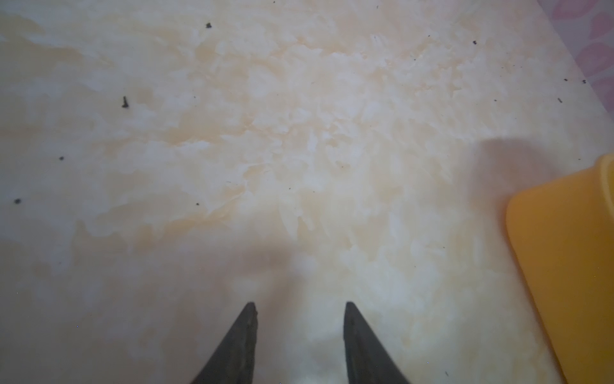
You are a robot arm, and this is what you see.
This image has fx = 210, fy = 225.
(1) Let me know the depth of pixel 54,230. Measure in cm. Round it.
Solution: about 10 cm
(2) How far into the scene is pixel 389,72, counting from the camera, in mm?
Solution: about 211 mm
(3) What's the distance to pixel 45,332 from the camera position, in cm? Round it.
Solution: about 9 cm
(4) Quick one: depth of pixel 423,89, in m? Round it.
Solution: about 0.22 m
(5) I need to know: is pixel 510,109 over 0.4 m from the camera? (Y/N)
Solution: N
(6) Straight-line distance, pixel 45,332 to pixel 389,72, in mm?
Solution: about 283 mm
